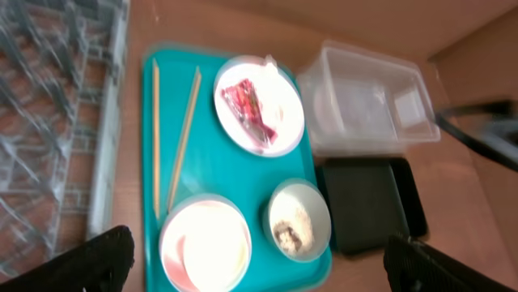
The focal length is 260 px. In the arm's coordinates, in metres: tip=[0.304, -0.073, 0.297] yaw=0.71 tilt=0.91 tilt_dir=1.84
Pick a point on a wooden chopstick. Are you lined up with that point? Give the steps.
Wooden chopstick: pixel (191, 105)
Spot straight below the gripper: (146, 237)
Gap right in the image ≈ 0.041 m
Gap up in the image ≈ 0.210 m
Image right, in the arm's axes = (cos(yaw), sin(yaw)) = (cos(0.71), sin(0.71)) = (0.758, 0.652)
Image up, in the arm's axes = (-sin(yaw), cos(yaw)) = (-0.652, 0.758)
Move = gap right × image right + gap up × image up = 0.041 × (0.758, 0.652) + 0.210 × (-0.652, 0.758) = (-0.106, 0.186) m
Target = tip + move = (0.304, -0.073) + (-0.106, 0.186) = (0.198, 0.113) m
Length of the move = √((-0.106)² + 0.186²) = 0.214 m
Lined up (within 0.02 m)? 0.214 ≥ 0.02, so no
